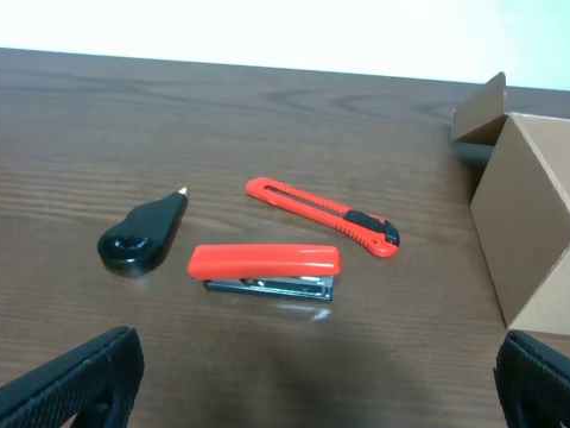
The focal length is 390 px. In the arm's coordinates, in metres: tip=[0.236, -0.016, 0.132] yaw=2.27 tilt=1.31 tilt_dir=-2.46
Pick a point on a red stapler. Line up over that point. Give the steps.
Red stapler: at (263, 269)
Where the gripper would land: below the image
Offset right in the image ≈ -0.028 m
Offset up in the image ≈ 0.119 m
Image right, in the arm's axes = (cos(yaw), sin(yaw)) = (cos(2.27), sin(2.27)) = (-0.644, 0.765)
Image up, in the arm's axes = (-sin(yaw), cos(yaw)) = (-0.765, -0.644)
Move = offset right * image right + offset up * image up = -0.028 * (-0.644, 0.765) + 0.119 * (-0.765, -0.644) = (-0.073, -0.098) m
Target = tip + move = (0.236, -0.016) + (-0.073, -0.098) = (0.163, -0.114) m
Distance to move = sqrt((-0.073)^2 + (-0.098)^2) = 0.122 m
Already lined up (within 0.02 m)? 0.122 >= 0.02, so no
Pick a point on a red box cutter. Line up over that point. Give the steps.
Red box cutter: at (366, 227)
Where the gripper would land: below the image
Offset right in the image ≈ 0.049 m
Offset up in the image ≈ 0.185 m
Image right, in the arm's axes = (cos(yaw), sin(yaw)) = (cos(2.27), sin(2.27)) = (-0.644, 0.765)
Image up, in the arm's axes = (-sin(yaw), cos(yaw)) = (-0.765, -0.644)
Move = offset right * image right + offset up * image up = 0.049 * (-0.644, 0.765) + 0.185 * (-0.765, -0.644) = (-0.173, -0.082) m
Target = tip + move = (0.236, -0.016) + (-0.173, -0.082) = (0.063, -0.098) m
Distance to move = sqrt((-0.173)^2 + (-0.082)^2) = 0.191 m
Already lined up (within 0.02 m)? 0.191 >= 0.02, so no
